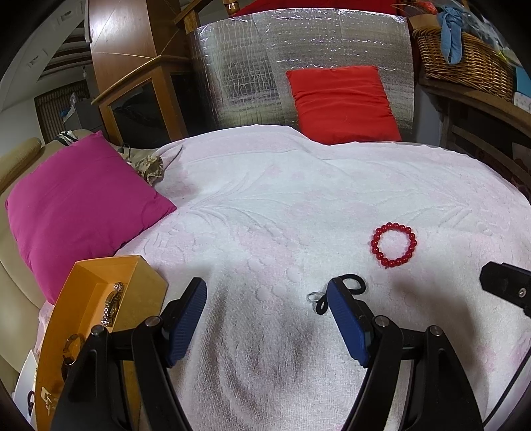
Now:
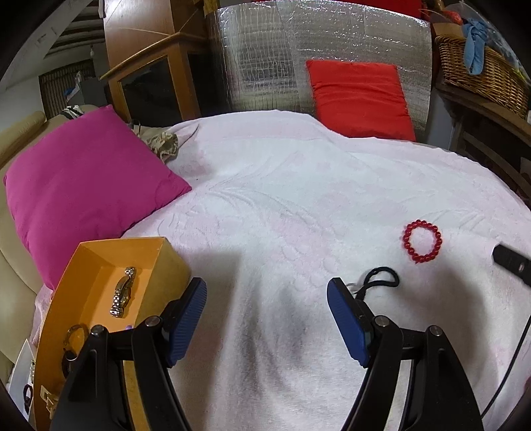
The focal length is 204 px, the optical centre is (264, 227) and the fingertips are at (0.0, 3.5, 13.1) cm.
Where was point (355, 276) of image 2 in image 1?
[319, 284]
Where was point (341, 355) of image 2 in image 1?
[295, 363]
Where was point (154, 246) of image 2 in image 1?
[132, 263]
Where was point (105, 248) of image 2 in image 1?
[96, 266]
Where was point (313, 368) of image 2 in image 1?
[269, 374]
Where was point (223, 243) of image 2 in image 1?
[196, 259]
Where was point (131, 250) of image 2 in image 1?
[115, 268]
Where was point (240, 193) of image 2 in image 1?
[215, 210]
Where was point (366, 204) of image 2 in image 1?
[335, 210]
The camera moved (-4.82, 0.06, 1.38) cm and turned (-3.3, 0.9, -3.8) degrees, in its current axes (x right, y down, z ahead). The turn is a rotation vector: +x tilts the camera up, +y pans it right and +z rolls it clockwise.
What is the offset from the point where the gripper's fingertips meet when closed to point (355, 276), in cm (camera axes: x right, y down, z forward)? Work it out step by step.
Match in image 1: (319, 284)
Lens distortion: too large to triangulate
Depth by eye: about 20.2 cm
Right of the camera: about 9.9 cm
Down from the camera: about 5.3 cm
Offset = (right, down, depth) - fingertips = (9.9, 5.3, 20.2) - (0.0, 3.5, 13.1) = (9.9, 1.8, 7.1) cm
Would the fingertips close on that exact spot? no
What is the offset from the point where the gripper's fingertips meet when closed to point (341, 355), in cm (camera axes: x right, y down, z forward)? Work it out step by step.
Match in image 1: (295, 363)
Lens distortion: too large to triangulate
Depth by eye: about 14.3 cm
Right of the camera: about 6.6 cm
Down from the camera: about 11.2 cm
Offset = (right, down, depth) - fingertips = (6.6, 11.2, 14.3) - (0.0, 3.5, 13.1) = (6.6, 7.7, 1.2) cm
Would the fingertips close on that exact spot? no
